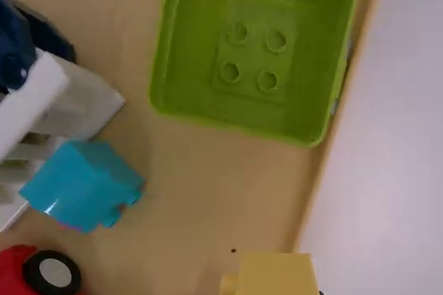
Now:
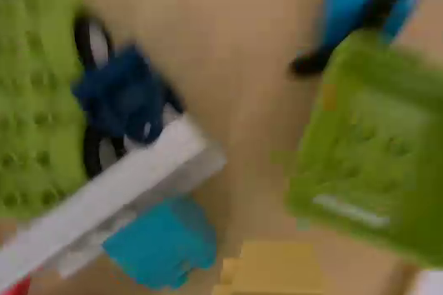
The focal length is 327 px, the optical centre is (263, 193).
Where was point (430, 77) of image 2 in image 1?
out of view
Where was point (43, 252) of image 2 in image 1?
out of view
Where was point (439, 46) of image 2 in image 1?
out of view
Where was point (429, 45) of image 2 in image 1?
out of view
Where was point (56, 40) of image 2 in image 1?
out of view
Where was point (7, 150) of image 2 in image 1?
out of view
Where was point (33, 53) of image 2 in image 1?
out of view
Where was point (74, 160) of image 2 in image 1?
out of view
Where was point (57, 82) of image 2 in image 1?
out of view
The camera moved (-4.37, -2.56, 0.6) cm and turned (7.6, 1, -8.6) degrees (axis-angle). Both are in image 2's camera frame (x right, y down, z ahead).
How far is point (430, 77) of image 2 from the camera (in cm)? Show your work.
Match in image 1: out of view, so can't triangulate
Estimated depth ≈ 10.8 cm
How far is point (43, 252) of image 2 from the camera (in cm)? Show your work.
Match in image 1: out of view, so can't triangulate
Estimated depth ≈ 12.1 cm
